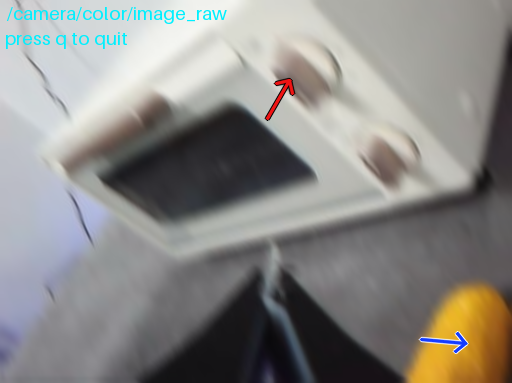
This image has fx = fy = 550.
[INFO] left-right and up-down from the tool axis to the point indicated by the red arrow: Right by 0.009 m and up by 0.014 m
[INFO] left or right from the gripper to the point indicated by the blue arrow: Right
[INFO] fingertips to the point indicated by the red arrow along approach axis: 0.180 m
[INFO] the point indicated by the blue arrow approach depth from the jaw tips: 0.108 m
